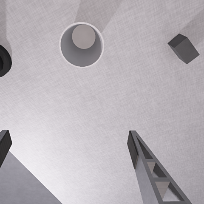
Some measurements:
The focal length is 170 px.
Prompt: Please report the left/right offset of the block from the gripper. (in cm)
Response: 22.9 centimetres to the right

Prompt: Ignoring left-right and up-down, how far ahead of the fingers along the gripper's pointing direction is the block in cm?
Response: 29.6 centimetres

